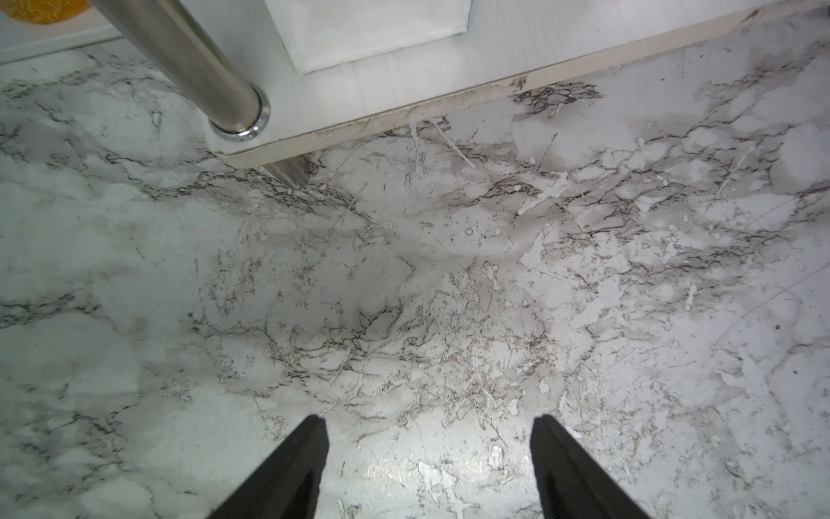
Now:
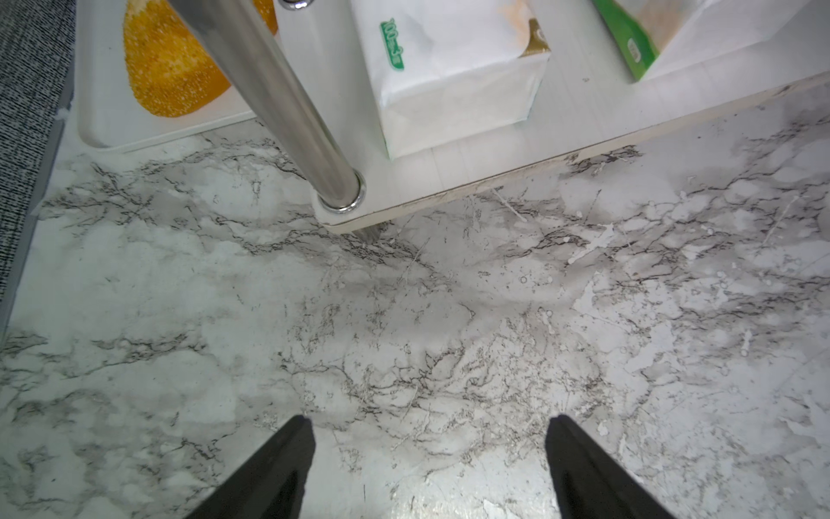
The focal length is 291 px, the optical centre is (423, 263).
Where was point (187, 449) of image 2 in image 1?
[80, 423]
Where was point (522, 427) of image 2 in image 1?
[462, 387]
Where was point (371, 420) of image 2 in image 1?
[297, 385]
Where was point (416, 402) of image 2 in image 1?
[349, 365]
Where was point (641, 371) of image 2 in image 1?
[586, 327]
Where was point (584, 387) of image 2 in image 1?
[527, 344]
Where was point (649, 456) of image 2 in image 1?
[589, 411]
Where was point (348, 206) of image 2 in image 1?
[246, 131]
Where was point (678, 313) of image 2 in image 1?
[627, 267]
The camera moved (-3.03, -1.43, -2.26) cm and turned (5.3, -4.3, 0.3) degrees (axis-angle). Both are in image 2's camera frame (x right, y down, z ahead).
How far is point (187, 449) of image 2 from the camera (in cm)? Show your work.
Match in image 1: (80, 423)
Lens distortion: small, but non-square pixels can throw off triangulation
Estimated depth ≈ 21.7 cm
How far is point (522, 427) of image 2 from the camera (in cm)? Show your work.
Match in image 1: (462, 387)
Lens distortion: small, but non-square pixels can throw off triangulation
Estimated depth ≈ 20.7 cm
